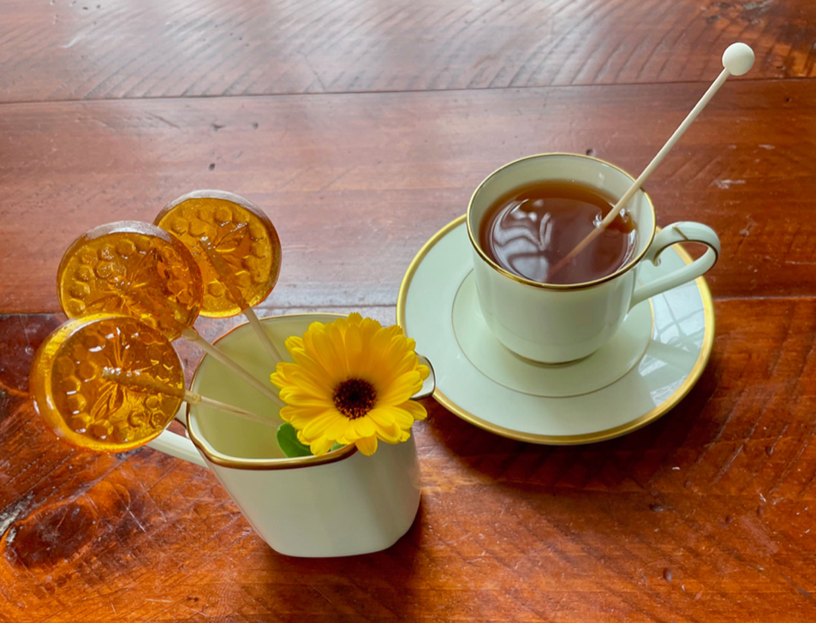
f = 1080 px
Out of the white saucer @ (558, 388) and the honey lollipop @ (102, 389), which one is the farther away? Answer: The white saucer
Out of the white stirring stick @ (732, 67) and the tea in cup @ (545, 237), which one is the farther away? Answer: The tea in cup
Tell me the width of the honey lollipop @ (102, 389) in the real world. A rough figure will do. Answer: ~48 mm
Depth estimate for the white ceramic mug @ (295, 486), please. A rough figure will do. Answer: ~424 mm
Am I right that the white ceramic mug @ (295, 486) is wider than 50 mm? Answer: Yes
